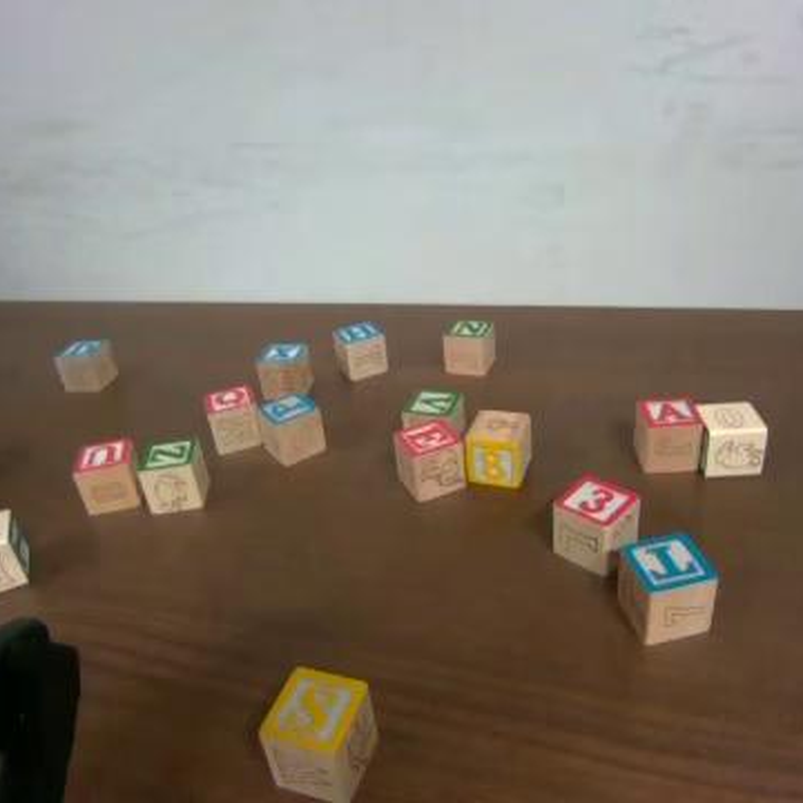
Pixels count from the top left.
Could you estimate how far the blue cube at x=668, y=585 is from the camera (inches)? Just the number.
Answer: 11
